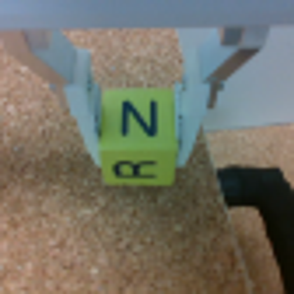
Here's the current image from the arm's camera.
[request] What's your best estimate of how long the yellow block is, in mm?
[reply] around 50 mm
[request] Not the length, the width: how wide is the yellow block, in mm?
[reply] around 33 mm
